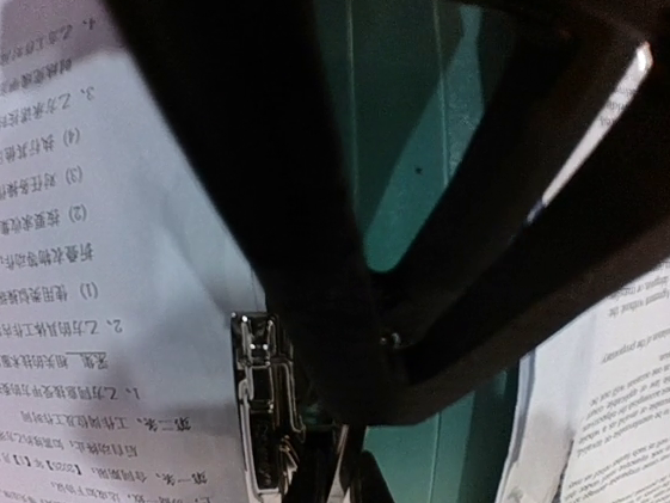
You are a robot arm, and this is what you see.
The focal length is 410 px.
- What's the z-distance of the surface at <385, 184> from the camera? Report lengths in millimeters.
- 86 mm.
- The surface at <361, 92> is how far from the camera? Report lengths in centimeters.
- 8 cm.
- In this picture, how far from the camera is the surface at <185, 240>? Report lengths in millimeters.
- 86 mm.
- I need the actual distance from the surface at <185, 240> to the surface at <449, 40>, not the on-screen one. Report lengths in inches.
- 3 in.
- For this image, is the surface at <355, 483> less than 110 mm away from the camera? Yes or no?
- Yes.
